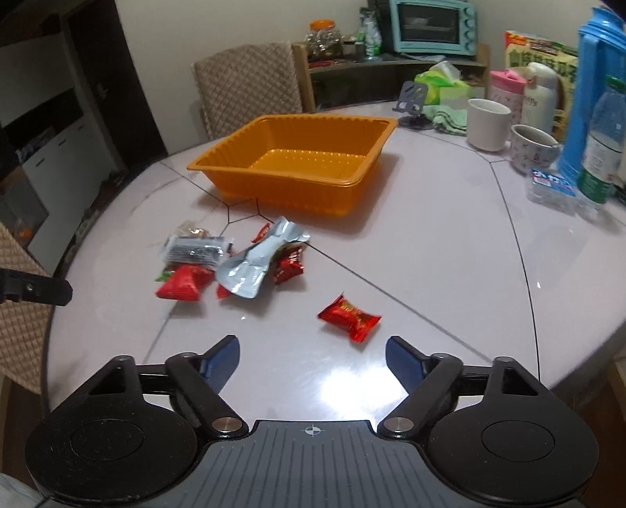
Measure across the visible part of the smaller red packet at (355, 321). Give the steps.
Actual size ≈ 4.2 cm
Endpoints: (330, 304), (370, 331)
Size in pixels = sqrt((370 - 330)^2 + (331 - 304)^2) = 48 px
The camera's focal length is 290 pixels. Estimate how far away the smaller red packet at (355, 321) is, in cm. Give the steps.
Distance = focal length * actual size / size in pixels = 290 * 4.2 / 48 = 25.4 cm
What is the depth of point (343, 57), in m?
0.990
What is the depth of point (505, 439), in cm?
4.5
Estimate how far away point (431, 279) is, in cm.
28.1
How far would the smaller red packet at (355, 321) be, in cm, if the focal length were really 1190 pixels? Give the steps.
Distance = focal length * actual size / size in pixels = 1190 * 4.2 / 48 = 104.1 cm
